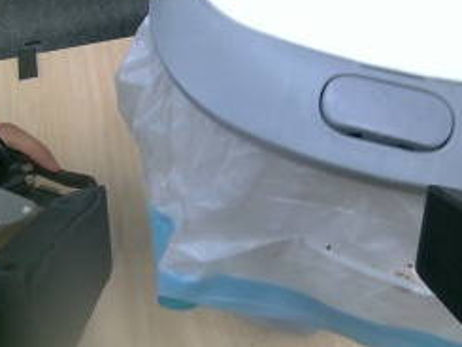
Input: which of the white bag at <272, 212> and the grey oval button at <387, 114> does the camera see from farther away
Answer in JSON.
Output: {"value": "white bag"}
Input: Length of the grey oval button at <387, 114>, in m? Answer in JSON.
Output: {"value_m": 0.041}
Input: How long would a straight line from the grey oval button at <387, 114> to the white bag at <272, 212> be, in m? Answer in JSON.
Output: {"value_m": 0.055}
